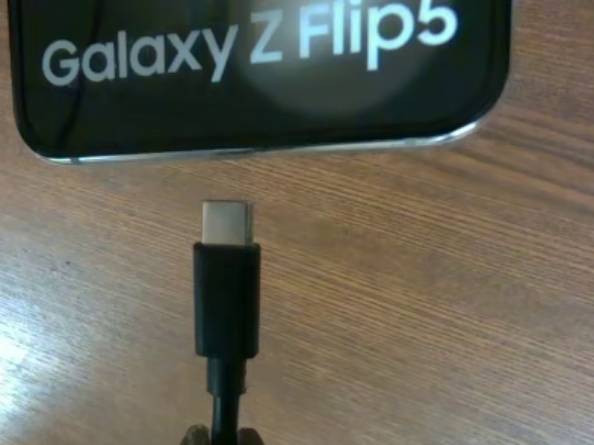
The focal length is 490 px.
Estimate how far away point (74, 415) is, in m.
0.30
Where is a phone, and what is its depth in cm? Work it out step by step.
Position in the image: (165, 77)
Edges: (14, 81), (505, 81)
Size in pixels = 505 − 14 = 491 px
Physical size ≈ 6.7 cm
Distance from the camera = focal length × physical size ÷ size in pixels = 490 × 6.7 ÷ 491 = 6.7 cm
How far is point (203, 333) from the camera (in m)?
0.08
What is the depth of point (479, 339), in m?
0.24
